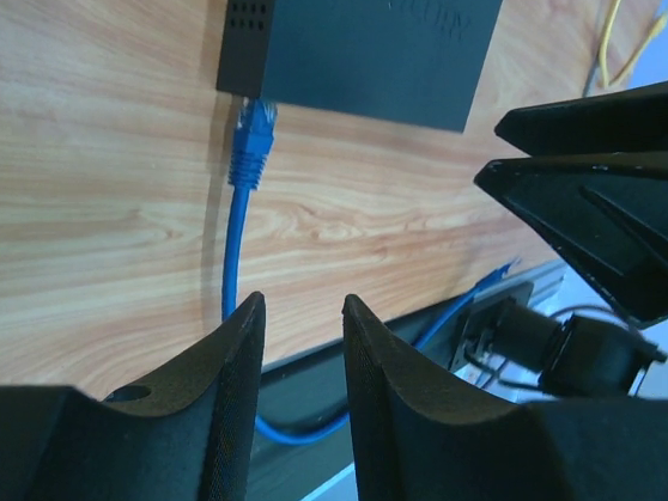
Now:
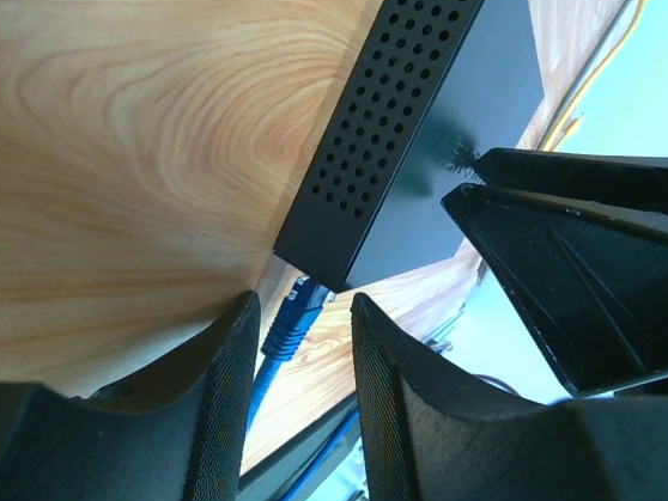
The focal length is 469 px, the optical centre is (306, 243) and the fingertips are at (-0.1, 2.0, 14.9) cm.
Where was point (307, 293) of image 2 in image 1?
[250, 117]
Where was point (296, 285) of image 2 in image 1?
[242, 117]
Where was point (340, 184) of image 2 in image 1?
[246, 9]
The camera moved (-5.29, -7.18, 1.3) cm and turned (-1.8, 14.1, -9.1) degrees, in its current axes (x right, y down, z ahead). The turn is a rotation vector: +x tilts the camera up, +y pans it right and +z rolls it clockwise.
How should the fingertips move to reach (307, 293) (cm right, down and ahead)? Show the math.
In image 1: (250, 117)
Lens distortion: small
Without the rotation = (250, 117) rotated by (1.8, -14.1, 9.1) degrees = (150, 76)
Disparity in y = 76 - 293 = -217 px
Pixels from centre = 76 - 243 = -167 px
Depth = (focal length × move down - pixels from centre × move ahead) / disparity = (469 × (-7.18) - (-167) × 1.3) / (-217) = (-3367.42 - (-217.1)) / (-217) = -3150.32 / (-217) = 14.5 cm
Right of the camera = (x - centre x) × depth / focal length = (307 - 306) × 14.5 / 469 = 0.0 cm
Down from the camera = (y - centre y) × depth / focal length = (293 - 243) × 14.5 / 469 = 1.5 cm
From the fingertips = (right, down, depth) - fingertips = (0.0, 1.5, 14.5) - (-0.1, 2.0, 14.9) = (0.1, -0.5, -0.4) cm
Between the fingers? yes
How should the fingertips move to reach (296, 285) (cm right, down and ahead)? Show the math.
In image 1: (242, 117)
Lens distortion: small
Without the rotation = (242, 117) rotated by (1.8, -14.1, 9.1) degrees = (141, 74)
Disparity in y = 74 - 285 = -211 px
Pixels from centre = 74 - 243 = -169 px
Depth = (focal length × move down - pixels from centre × move ahead) / disparity = (469 × (-7.18) - (-169) × 1.3) / (-211) = (-3367.42 - (-219.7)) / (-211) = -3147.72 / (-211) = 14.9 cm
Right of the camera = (x - centre x) × depth / focal length = (296 - 306) × 14.9 / 469 = -0.3 cm
Down from the camera = (y - centre y) × depth / focal length = (285 - 243) × 14.9 / 469 = 1.3 cm
From the fingertips = (right, down, depth) - fingertips = (-0.3, 1.3, 14.9) - (-0.1, 2.0, 14.9) = (-0.2, -0.7, 0.0) cm
Between the fingers? maybe
